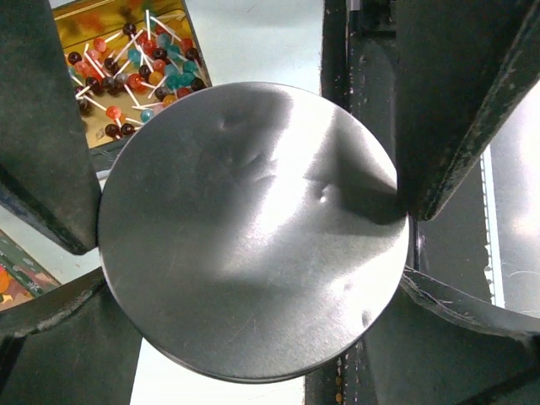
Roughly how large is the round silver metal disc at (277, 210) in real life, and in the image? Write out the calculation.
Real span ≈ 8.0 cm
Opposite edges: (135, 324), (371, 135)
Span in pixels = √((371 - 135)² + (324 - 135)²) = 302 px
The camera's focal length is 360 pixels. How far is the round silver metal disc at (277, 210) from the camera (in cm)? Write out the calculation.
Depth = focal length · real span / span in pixels = 360 · 8.0 / 302 = 9.5 cm
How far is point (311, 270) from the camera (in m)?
0.09
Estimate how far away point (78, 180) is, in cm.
8.8
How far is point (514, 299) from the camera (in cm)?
29.7
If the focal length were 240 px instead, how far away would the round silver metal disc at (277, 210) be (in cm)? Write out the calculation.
Depth = focal length · real span / span in pixels = 240 · 8.0 / 302 = 6.4 cm
